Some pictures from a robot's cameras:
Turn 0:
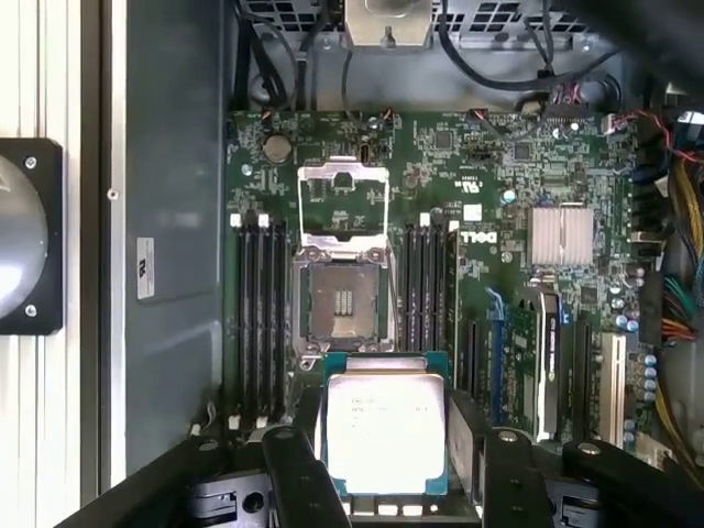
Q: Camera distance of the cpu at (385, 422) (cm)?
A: 14.9
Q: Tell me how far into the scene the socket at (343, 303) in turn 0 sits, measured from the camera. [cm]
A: 32.2
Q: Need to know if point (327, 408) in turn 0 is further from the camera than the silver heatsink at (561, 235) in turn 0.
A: nope
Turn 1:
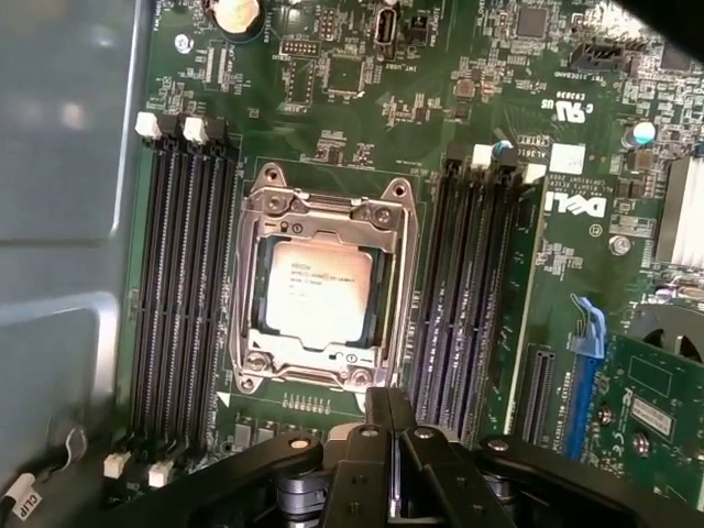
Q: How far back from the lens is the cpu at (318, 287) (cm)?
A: 18.2
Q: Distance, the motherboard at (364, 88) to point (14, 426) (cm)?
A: 18.6
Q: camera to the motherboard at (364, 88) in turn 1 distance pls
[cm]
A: 18.3
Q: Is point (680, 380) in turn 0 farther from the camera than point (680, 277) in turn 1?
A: yep
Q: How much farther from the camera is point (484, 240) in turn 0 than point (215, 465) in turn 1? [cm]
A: 22.4
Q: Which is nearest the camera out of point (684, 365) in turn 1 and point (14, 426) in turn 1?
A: point (684, 365) in turn 1
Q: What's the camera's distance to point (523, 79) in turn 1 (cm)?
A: 17.7
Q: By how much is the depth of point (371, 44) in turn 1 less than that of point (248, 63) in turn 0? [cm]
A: 15.7
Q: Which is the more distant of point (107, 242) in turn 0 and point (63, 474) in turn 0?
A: point (63, 474) in turn 0
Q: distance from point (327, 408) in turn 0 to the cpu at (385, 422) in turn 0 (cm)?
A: 2.1
